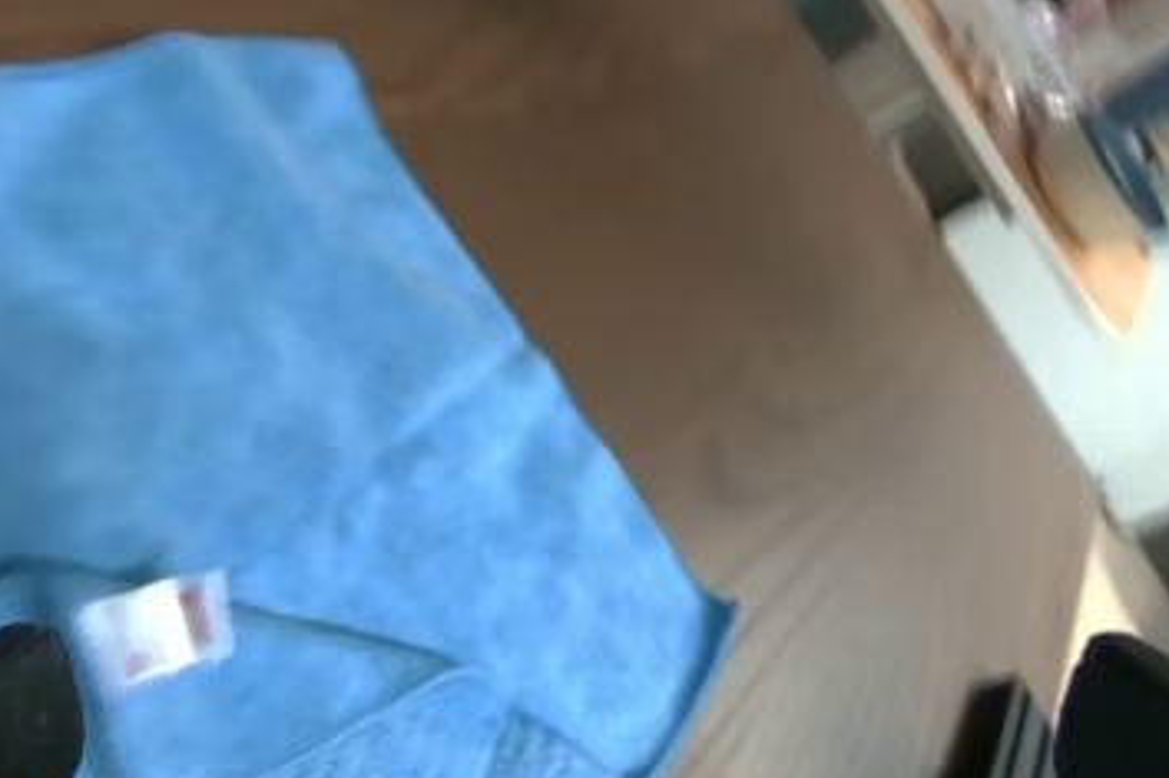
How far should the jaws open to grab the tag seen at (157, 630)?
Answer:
2.1 cm
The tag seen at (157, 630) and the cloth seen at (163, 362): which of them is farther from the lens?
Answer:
The cloth
